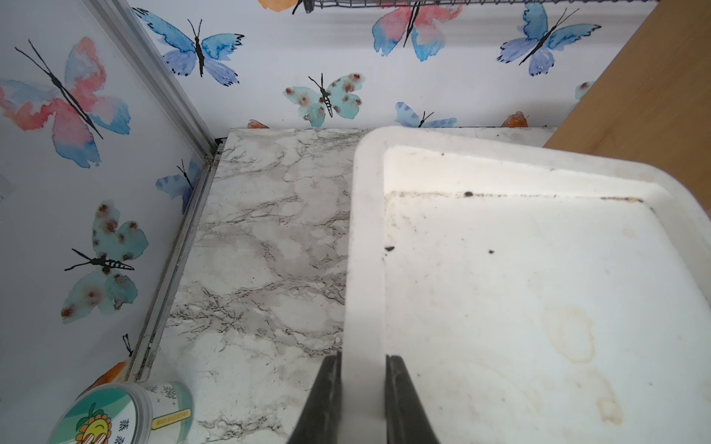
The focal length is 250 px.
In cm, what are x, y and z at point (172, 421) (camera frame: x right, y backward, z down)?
(-19.8, -26.5, 19.7)

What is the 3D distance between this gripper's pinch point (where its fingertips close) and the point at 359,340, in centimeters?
2.1

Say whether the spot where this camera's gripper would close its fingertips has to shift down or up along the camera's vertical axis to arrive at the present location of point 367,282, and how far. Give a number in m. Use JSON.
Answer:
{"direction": "up", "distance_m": 0.031}

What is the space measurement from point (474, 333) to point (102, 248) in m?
0.466

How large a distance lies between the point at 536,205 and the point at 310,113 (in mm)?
448

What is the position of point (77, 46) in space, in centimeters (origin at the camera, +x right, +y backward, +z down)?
(-34.7, -30.7, -20.7)

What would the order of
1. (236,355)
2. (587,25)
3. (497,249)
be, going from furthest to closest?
(587,25)
(236,355)
(497,249)

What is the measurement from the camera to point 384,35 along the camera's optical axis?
0.385 metres

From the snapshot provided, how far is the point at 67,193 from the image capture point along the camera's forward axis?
0.997ft

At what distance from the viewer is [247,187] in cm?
45.0

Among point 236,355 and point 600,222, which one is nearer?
point 600,222

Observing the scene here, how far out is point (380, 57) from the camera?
41.2 centimetres

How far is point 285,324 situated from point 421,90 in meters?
0.442

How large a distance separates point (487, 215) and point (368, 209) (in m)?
0.072

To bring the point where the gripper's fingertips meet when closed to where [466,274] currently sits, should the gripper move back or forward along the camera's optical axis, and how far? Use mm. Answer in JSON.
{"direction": "forward", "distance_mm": 25}

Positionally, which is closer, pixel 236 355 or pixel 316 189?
pixel 236 355

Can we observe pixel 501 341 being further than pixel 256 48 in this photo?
No

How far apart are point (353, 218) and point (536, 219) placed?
4.13 inches

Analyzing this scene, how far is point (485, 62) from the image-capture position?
1.401ft

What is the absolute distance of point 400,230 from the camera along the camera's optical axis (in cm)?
12.7

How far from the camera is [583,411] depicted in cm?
10.2

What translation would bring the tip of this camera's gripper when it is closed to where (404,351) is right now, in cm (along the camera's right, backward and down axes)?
(1.9, -0.6, -0.2)

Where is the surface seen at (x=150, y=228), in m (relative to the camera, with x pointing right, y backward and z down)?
(-0.346, -0.415, 0.006)

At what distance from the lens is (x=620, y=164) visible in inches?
5.44

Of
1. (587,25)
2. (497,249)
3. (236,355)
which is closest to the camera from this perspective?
(497,249)

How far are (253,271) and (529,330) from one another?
1.168ft

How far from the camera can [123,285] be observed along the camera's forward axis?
1.208 feet
